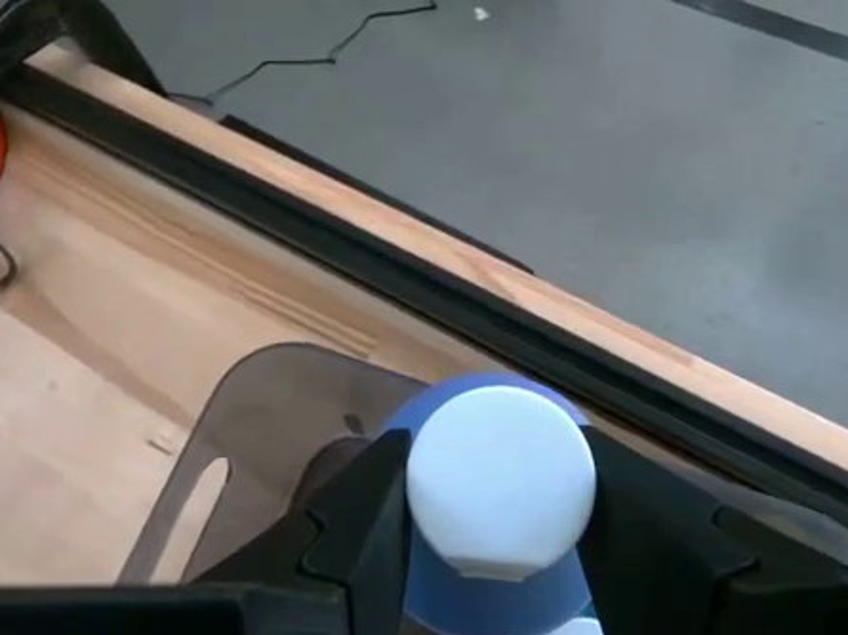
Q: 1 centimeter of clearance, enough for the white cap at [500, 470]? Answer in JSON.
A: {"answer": false}
